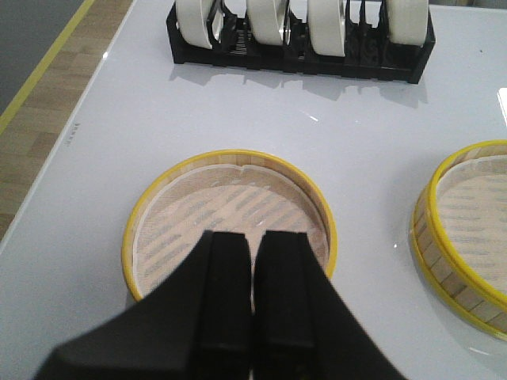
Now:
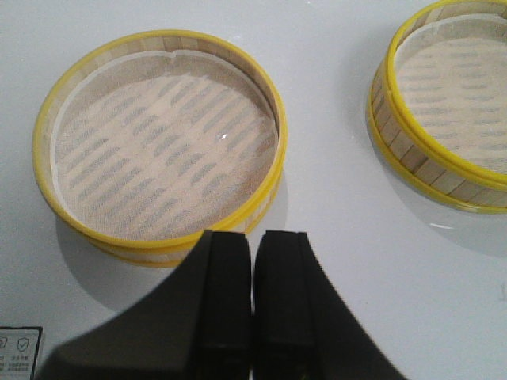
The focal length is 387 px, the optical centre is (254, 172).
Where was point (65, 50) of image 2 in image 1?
[152, 153]
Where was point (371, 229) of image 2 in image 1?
[412, 348]
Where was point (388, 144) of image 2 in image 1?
[429, 266]
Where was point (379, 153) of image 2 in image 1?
[420, 273]
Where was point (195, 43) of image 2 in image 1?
[262, 161]
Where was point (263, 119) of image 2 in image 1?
[315, 230]
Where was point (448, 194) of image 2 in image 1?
[487, 322]
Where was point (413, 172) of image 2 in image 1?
[453, 296]
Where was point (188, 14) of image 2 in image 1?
[255, 131]
